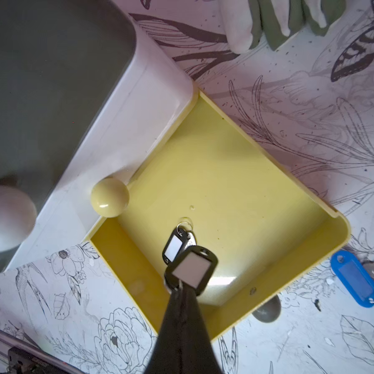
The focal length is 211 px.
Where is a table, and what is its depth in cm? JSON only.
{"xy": [309, 81], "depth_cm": 19.5}
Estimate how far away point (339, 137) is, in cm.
18.8
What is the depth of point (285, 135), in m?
0.21
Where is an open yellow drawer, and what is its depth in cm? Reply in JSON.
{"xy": [227, 168], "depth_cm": 22.8}
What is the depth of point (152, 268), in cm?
27.2
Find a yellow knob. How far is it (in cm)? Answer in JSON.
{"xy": [109, 196], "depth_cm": 15.7}
